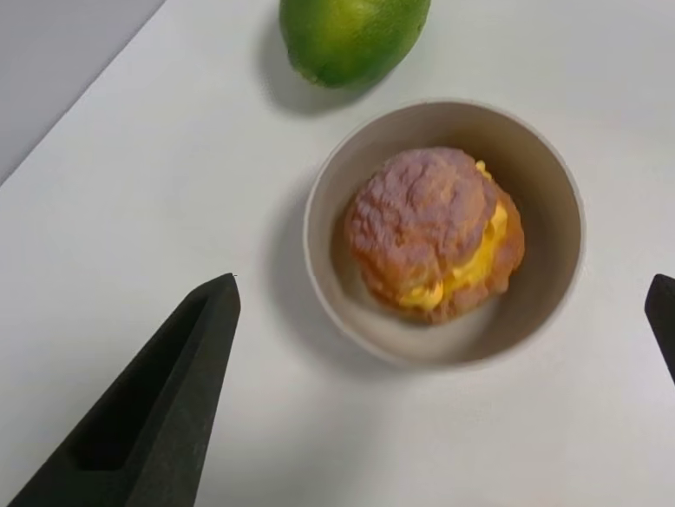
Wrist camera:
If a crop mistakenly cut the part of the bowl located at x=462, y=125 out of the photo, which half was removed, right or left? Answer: right
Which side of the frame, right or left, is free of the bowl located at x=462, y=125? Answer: left
